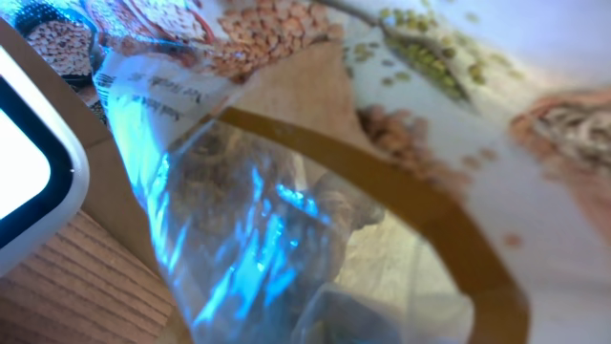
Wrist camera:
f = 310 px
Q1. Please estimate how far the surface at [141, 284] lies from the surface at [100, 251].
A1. Approximately 4.1 cm

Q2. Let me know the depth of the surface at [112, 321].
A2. Approximately 20.0 cm

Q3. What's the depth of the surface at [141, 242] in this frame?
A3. Approximately 24.2 cm

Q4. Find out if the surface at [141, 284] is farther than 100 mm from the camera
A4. Yes

